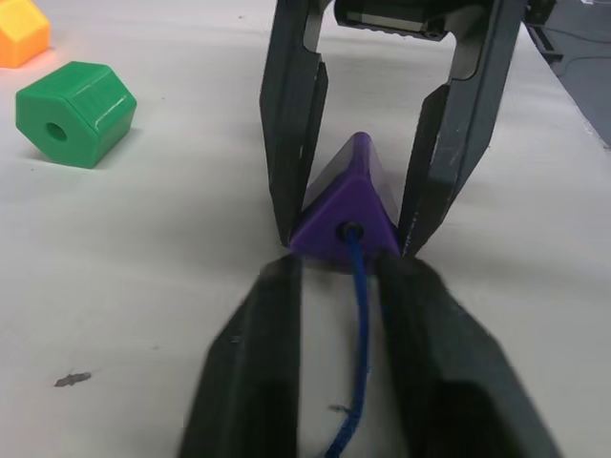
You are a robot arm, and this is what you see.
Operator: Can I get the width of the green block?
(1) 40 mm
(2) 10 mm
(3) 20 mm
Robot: 1
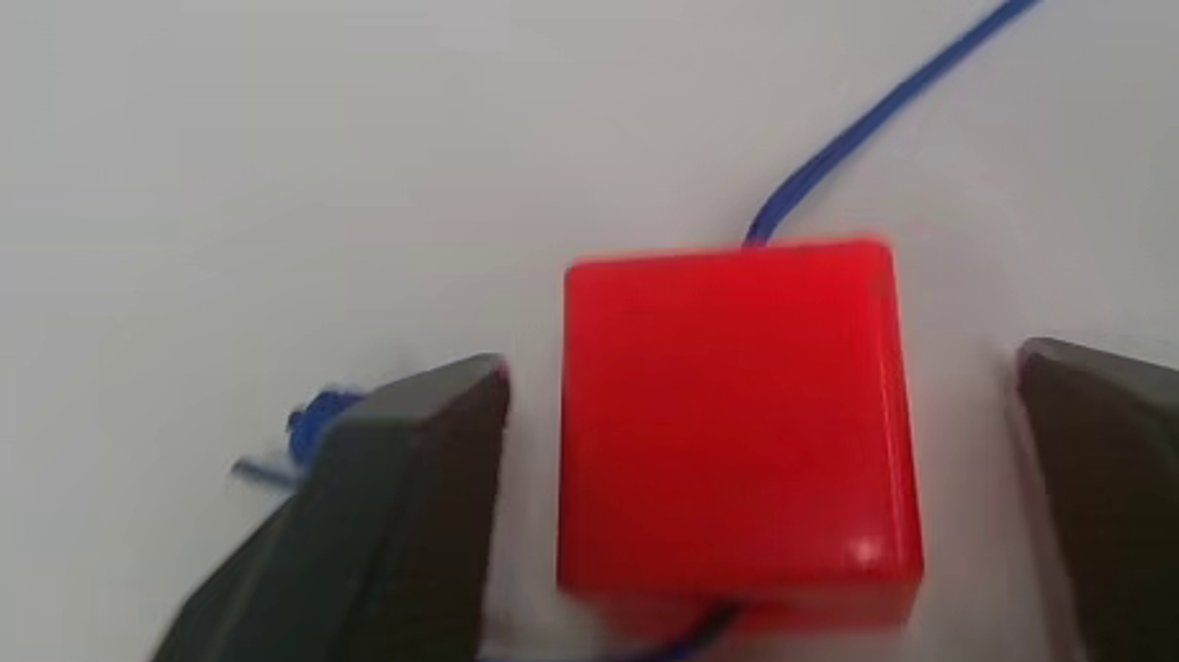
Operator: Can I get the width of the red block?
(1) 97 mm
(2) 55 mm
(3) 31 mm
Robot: 3
